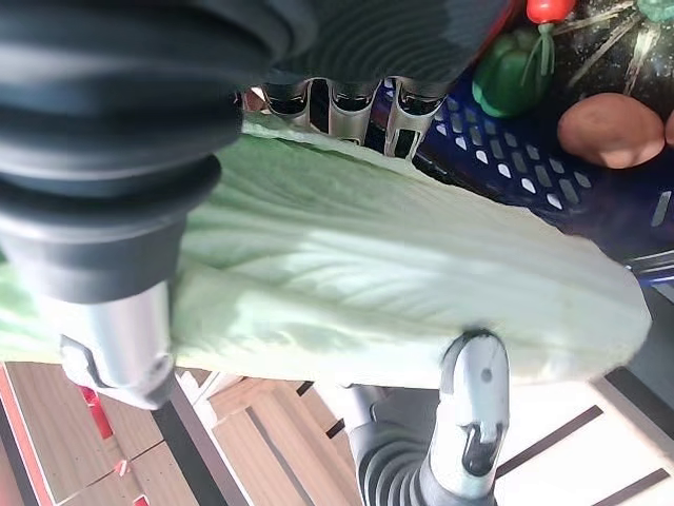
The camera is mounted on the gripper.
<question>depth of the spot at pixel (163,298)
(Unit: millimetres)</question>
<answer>Roughly 72 millimetres.</answer>
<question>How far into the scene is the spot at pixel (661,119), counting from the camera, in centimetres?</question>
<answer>Roughly 32.5 centimetres.</answer>
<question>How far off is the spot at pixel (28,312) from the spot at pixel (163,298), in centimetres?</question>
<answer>Roughly 4.0 centimetres.</answer>
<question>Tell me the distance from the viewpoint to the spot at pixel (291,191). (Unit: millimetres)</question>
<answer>Roughly 100 millimetres.</answer>
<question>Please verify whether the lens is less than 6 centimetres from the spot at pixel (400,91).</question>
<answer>No.</answer>
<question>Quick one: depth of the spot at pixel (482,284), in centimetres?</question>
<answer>Roughly 11.3 centimetres.</answer>
